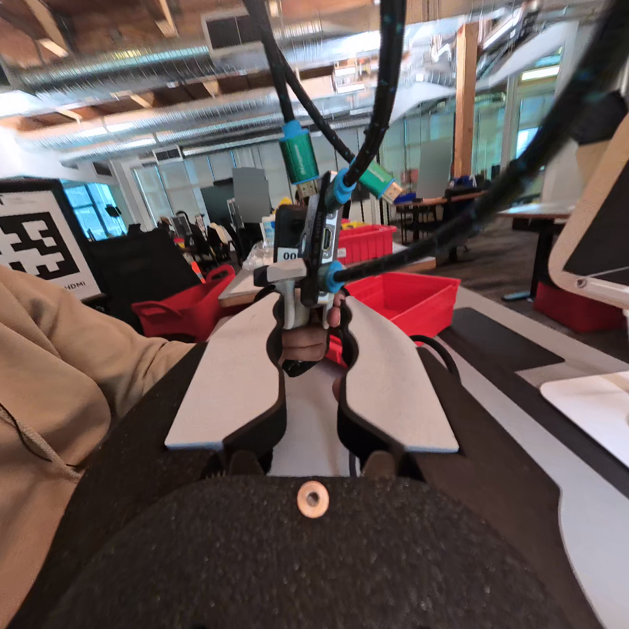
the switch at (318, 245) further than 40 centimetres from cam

nope

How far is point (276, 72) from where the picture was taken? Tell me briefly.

I'd say 14 centimetres.

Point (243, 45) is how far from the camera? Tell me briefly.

Maybe 274 centimetres.

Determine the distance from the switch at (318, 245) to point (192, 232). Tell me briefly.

Looks like 453 centimetres.

